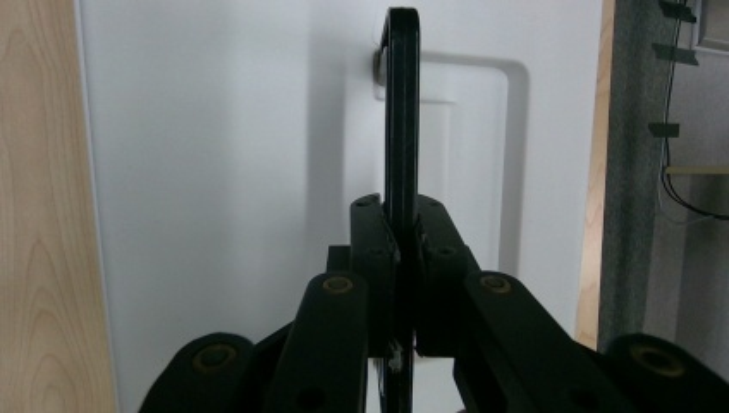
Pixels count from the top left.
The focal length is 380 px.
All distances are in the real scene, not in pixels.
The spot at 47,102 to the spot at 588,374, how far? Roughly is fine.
Close to 30 cm.
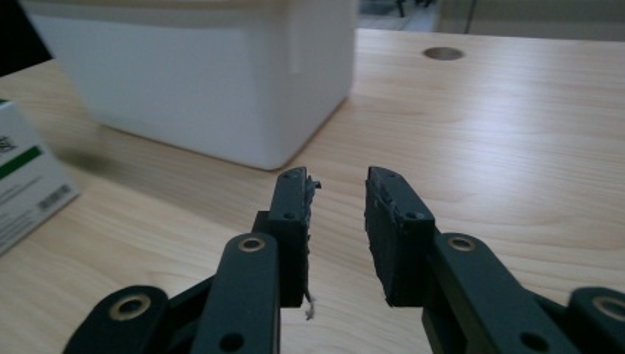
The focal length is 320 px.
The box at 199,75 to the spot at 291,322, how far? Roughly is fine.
Close to 15 cm.
